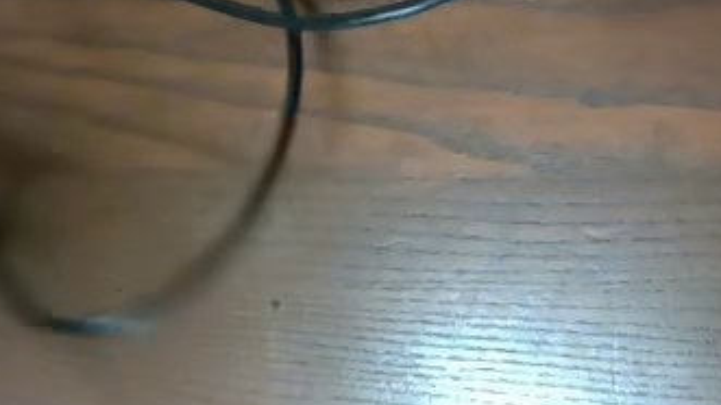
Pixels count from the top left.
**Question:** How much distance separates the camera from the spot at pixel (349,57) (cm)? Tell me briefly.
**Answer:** 22.7 cm or so.

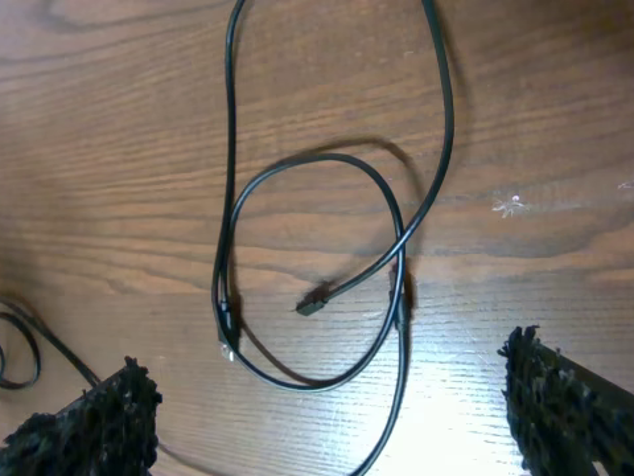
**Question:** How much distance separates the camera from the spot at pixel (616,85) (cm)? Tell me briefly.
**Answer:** 20.5 cm or so.

